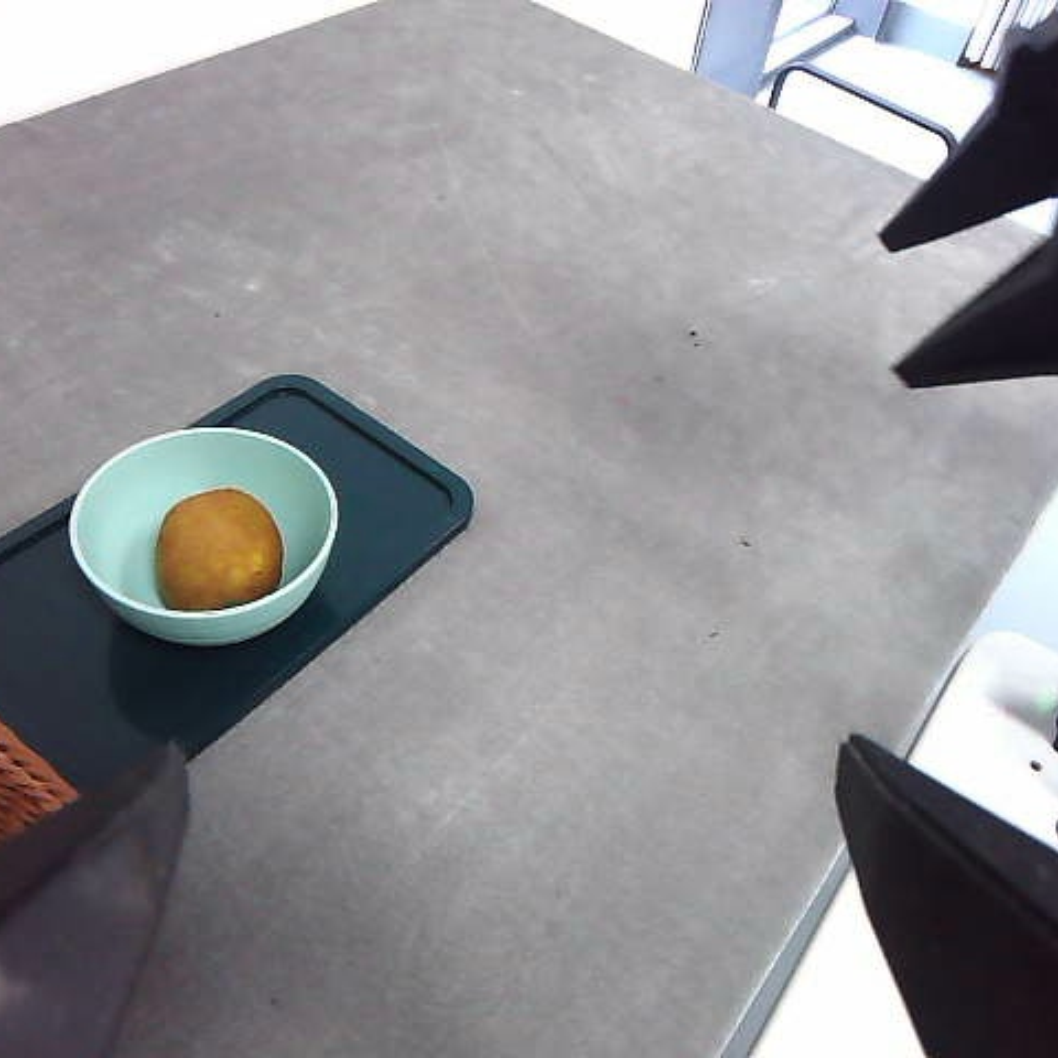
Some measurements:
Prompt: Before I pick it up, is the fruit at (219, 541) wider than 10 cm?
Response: No

